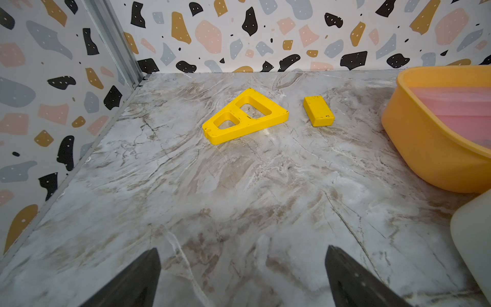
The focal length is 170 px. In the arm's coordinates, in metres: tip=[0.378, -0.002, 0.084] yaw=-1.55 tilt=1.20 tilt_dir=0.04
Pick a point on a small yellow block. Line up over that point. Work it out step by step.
Small yellow block: pixel (318, 110)
Spot straight below the gripper: (246, 283)
Error right in the picture ≈ 0.117 m
Error up in the picture ≈ 0.209 m
Picture right, in the arm's axes = (cos(yaw), sin(yaw)) = (cos(-1.55), sin(-1.55)) = (0.021, -1.000)
Picture up, in the arm's axes = (-sin(yaw), cos(yaw)) = (1.000, 0.021)
Move = error right · picture right + error up · picture up = 0.117 · (0.021, -1.000) + 0.209 · (1.000, 0.021) = (0.211, -0.113) m
Target = tip + move = (0.378, -0.002) + (0.211, -0.113) = (0.589, -0.115) m
Length of the move = √(0.211² + (-0.113)²) = 0.239 m
Lined up before the move (within 0.02 m)? 0.239 ≥ 0.02, so no
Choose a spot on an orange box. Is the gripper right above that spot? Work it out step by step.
Orange box: pixel (414, 133)
Spot straight below the gripper: (246, 283)
Error right in the picture ≈ 0.192 m
Error up in the picture ≈ 0.124 m
Picture right, in the arm's axes = (cos(yaw), sin(yaw)) = (cos(-1.55), sin(-1.55)) = (0.021, -1.000)
Picture up, in the arm's axes = (-sin(yaw), cos(yaw)) = (1.000, 0.021)
Move = error right · picture right + error up · picture up = 0.192 · (0.021, -1.000) + 0.124 · (1.000, 0.021) = (0.128, -0.189) m
Target = tip + move = (0.378, -0.002) + (0.128, -0.189) = (0.506, -0.191) m
Length of the move = √(0.128² + (-0.189)²) = 0.228 m
Lined up (within 0.02 m)? 0.228 ≥ 0.02, so no
